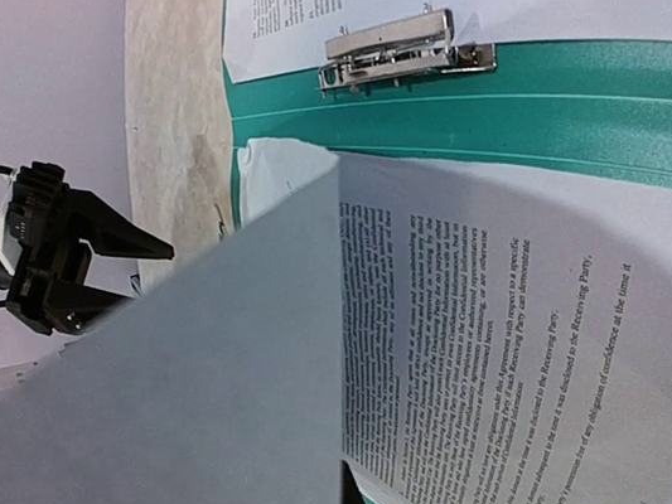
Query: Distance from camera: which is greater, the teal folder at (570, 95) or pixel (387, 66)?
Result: Pixel (387, 66).
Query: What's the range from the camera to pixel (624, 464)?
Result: Approximately 113 millimeters.
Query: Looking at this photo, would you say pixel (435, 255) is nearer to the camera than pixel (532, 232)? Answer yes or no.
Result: No.
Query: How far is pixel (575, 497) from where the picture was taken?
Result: Approximately 129 millimeters.
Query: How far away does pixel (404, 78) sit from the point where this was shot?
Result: Approximately 164 millimeters.
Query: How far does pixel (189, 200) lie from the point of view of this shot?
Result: Approximately 391 millimeters.
